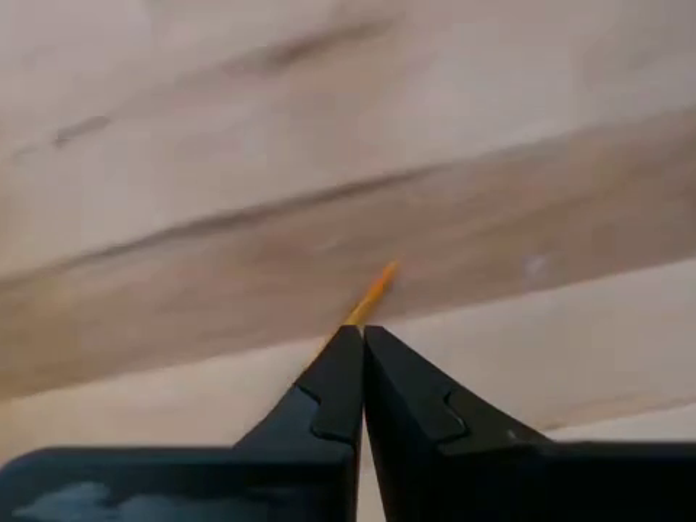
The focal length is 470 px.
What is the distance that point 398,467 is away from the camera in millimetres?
74

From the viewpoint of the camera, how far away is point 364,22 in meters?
0.115

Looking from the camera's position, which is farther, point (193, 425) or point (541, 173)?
point (193, 425)

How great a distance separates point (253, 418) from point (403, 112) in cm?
10.8

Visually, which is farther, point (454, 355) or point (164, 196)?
point (454, 355)

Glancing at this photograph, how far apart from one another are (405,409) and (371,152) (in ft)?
0.251

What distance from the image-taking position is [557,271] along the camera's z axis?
0.461 feet

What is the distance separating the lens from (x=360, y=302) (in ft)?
0.465

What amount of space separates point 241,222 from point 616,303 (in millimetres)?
114

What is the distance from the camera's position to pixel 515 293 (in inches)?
5.61

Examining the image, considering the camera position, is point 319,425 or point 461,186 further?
point 461,186

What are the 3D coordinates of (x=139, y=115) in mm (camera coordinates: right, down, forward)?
(-55, -38, 120)

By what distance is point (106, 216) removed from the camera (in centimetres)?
13.0

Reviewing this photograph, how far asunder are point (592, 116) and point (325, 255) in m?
0.080

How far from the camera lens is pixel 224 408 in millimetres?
155

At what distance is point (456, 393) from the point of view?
7.1 centimetres

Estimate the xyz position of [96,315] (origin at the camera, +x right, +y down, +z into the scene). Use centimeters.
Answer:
(-7.8, 1.7, 14.1)
